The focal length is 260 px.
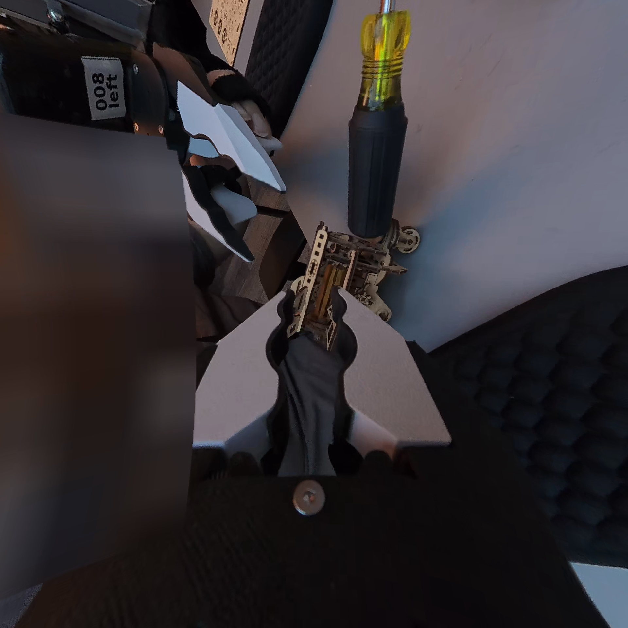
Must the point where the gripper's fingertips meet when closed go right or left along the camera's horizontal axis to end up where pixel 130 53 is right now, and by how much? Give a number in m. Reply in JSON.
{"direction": "left", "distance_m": 0.134}

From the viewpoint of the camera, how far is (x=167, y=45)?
75.5 centimetres

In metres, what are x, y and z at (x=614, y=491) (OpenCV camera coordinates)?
(0.139, 0.082, 0.122)

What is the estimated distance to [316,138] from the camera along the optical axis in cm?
29.6

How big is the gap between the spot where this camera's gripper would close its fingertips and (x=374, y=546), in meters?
0.121

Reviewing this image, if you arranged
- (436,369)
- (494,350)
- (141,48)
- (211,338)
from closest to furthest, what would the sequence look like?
1. (436,369)
2. (494,350)
3. (141,48)
4. (211,338)

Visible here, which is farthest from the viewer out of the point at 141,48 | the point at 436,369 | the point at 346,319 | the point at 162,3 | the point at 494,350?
the point at 162,3

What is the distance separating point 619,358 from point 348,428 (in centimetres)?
13.7

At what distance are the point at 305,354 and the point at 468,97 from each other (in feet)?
0.997

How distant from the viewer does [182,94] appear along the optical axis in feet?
0.578

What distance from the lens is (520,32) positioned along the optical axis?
0.496 feet

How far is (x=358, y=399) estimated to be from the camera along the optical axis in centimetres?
7.4

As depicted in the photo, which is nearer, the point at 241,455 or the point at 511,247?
the point at 241,455

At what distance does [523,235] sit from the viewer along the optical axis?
0.515ft

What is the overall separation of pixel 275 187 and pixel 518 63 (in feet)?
0.517

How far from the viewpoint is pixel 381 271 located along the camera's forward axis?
0.188 m

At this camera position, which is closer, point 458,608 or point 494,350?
point 458,608

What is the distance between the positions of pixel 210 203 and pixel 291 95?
0.202 m

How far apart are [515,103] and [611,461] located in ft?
0.642

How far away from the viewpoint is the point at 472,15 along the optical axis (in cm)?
16.9

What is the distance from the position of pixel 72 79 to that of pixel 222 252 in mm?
322

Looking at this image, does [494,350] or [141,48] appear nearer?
[494,350]

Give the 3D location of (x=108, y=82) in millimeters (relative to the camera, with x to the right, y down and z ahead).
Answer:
(-148, -167, 190)

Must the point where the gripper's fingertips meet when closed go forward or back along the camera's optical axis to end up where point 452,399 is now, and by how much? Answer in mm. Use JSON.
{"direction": "back", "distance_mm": 79}

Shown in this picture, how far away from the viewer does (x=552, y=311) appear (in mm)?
134

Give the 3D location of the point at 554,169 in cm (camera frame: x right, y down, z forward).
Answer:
(13.1, -7.9, 14.4)

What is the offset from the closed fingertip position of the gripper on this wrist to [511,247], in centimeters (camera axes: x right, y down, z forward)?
(12.3, -2.8, 0.9)
